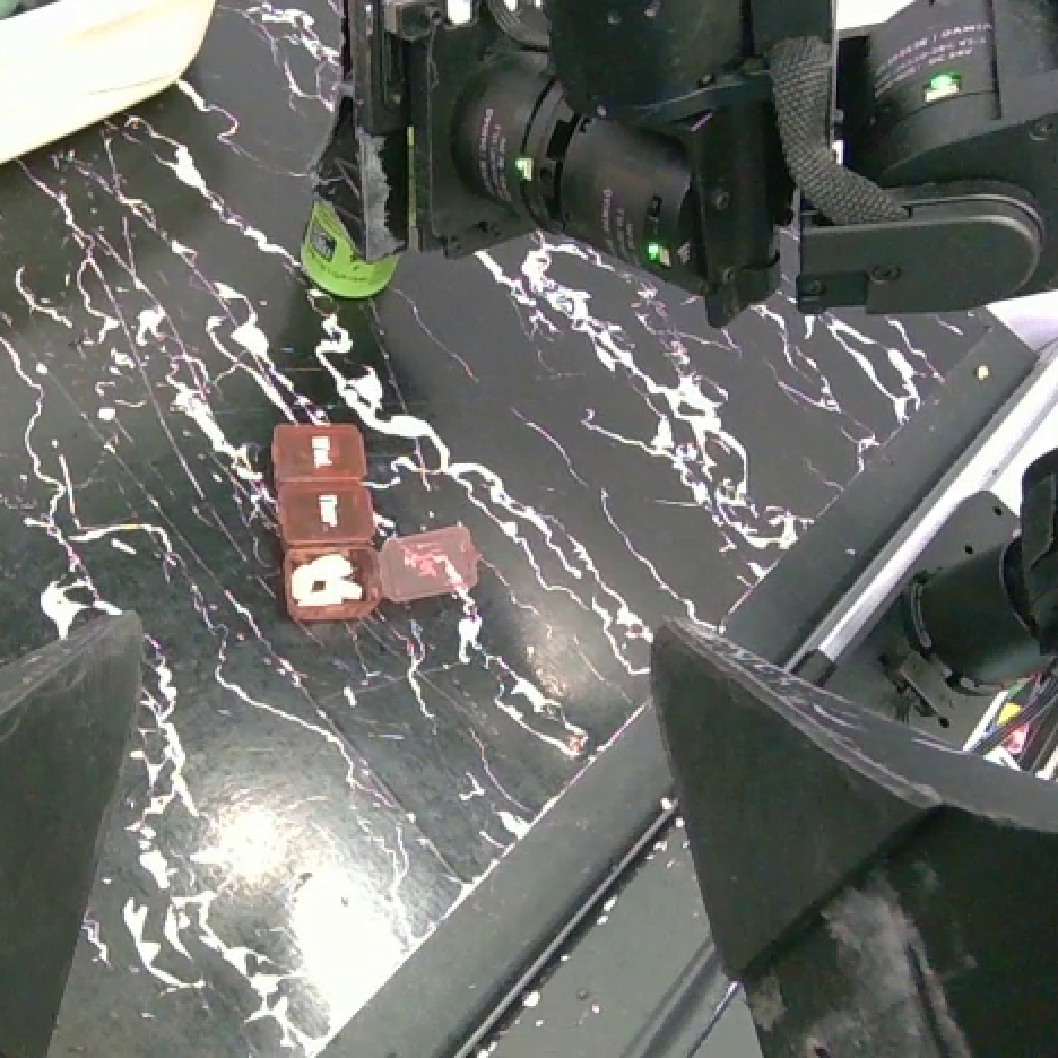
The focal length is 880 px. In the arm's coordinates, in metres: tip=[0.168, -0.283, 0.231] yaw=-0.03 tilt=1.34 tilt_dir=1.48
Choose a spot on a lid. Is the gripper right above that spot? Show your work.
Lid: at (419, 566)
Where the gripper would land: (251, 819)
Gap right in the picture ≈ 0.064 m
Gap up in the picture ≈ 0.109 m
Picture right, in the arm's axes = (cos(yaw), sin(yaw)) = (cos(-0.03), sin(-0.03)) = (1.000, -0.030)
Picture up, in the arm's axes = (-sin(yaw), cos(yaw)) = (0.030, 1.000)
Move = gap right · picture right + gap up · picture up = 0.064 · (1.000, -0.030) + 0.109 · (0.030, 1.000) = (0.067, 0.107) m
New position = tip + move = (0.168, -0.283) + (0.067, 0.107) = (0.235, -0.176) m
Length of the move = √(0.067² + 0.107²) = 0.126 m
Lined up (within 0.02 m)? 0.126 ≥ 0.02, so no
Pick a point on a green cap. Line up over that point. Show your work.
Green cap: at (328, 261)
Where the gripper would land: (251, 819)
Gap right in the picture ≈ 0.011 m
Gap up in the picture ≈ 0.254 m
Picture right, in the arm's axes = (cos(yaw), sin(yaw)) = (cos(-0.03), sin(-0.03)) = (1.000, -0.030)
Picture up, in the arm's axes = (-sin(yaw), cos(yaw)) = (0.030, 1.000)
Move = gap right · picture right + gap up · picture up = 0.011 · (1.000, -0.030) + 0.254 · (0.030, 1.000) = (0.019, 0.254) m
New position = tip + move = (0.168, -0.283) + (0.019, 0.254) = (0.187, -0.029) m
Length of the move = √(0.019² + 0.254²) = 0.255 m
Already lined up (within 0.02 m)? 0.255 ≥ 0.02, so no
